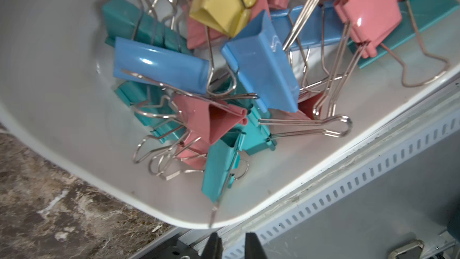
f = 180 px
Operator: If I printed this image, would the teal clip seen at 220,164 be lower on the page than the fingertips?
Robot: no
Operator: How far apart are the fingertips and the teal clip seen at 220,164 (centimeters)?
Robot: 4.9
